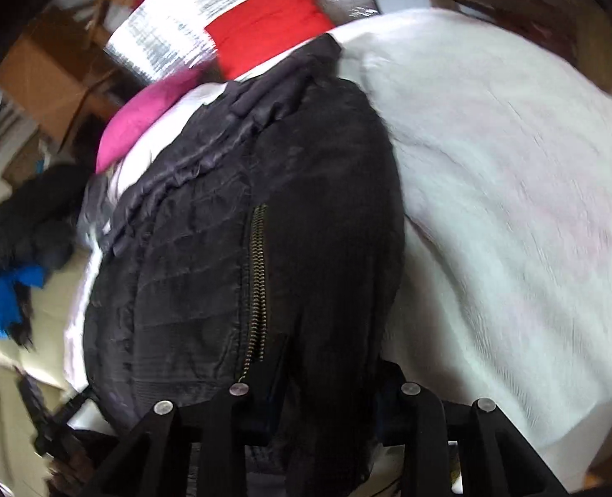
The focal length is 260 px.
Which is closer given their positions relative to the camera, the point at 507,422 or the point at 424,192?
the point at 507,422

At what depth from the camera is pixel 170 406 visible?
2.40 inches

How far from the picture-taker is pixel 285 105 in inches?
7.95

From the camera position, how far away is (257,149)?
20.4cm

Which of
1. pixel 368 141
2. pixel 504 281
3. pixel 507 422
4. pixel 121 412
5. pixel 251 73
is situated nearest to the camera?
pixel 507 422

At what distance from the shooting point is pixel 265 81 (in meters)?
0.21

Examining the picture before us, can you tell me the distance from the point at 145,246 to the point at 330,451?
280mm

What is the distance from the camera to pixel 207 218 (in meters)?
0.20

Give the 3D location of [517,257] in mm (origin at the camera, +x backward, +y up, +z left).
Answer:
(-87, -1, -95)

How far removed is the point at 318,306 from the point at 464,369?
6.7 centimetres

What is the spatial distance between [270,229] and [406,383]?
10.7 cm

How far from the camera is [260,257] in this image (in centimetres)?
13.9

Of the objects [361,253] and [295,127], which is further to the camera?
[295,127]

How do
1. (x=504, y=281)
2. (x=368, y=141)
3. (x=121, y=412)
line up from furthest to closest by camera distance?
(x=121, y=412)
(x=368, y=141)
(x=504, y=281)

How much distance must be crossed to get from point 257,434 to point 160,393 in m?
0.14

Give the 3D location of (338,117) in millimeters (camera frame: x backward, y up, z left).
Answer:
(-168, 96, -22)

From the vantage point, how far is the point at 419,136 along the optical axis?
15.1 cm

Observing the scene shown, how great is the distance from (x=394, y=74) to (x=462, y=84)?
7.7cm

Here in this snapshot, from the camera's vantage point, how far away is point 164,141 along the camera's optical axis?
24.49 inches

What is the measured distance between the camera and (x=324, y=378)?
9.1 centimetres

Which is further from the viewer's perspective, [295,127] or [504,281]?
[295,127]

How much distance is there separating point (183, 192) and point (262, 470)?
0.26 metres

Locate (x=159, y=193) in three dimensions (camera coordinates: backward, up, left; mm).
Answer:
(-274, 72, 180)
